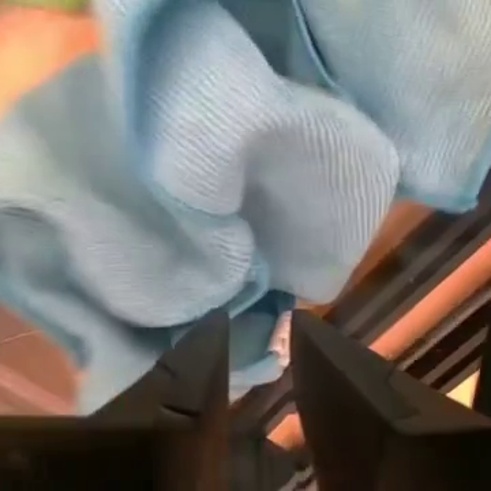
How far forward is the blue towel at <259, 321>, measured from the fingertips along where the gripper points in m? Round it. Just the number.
0.06

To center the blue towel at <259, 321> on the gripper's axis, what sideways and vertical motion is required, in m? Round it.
right: 0.01 and down: 0.03

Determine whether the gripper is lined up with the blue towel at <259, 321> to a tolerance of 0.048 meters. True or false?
true

